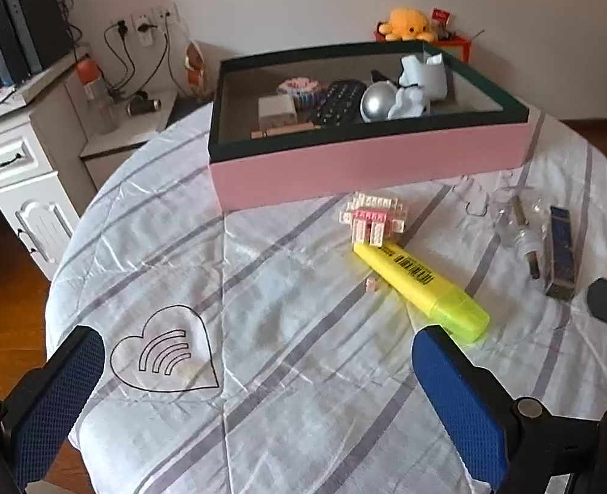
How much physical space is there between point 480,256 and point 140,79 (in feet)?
4.519

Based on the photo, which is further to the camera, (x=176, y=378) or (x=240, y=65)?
(x=240, y=65)

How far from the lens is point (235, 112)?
0.392 metres

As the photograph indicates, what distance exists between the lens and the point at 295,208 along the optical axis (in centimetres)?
28.7

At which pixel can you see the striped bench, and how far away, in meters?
(295,429), 0.165 meters

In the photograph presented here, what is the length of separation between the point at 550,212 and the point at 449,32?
1318mm

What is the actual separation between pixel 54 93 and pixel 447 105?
1.046 meters

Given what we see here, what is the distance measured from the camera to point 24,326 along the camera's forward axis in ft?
3.459

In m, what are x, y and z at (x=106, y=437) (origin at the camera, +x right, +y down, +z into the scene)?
(-0.102, 0.107, 0.163)

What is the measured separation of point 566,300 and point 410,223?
12.7 cm

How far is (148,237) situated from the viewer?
0.888ft

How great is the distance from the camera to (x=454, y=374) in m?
0.088

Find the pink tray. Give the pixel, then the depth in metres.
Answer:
(367, 168), 0.283 metres

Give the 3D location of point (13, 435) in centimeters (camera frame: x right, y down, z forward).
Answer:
(-5.7, 4.1, 5.2)

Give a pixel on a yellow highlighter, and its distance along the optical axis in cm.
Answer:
(422,283), 20.9 cm

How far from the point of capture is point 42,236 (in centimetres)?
100.7

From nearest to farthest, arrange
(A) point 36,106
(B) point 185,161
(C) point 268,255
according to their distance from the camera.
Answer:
(C) point 268,255 < (B) point 185,161 < (A) point 36,106

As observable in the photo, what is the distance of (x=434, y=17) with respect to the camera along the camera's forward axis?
1217 mm

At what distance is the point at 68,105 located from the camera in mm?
934

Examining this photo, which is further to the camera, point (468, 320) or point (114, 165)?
point (114, 165)
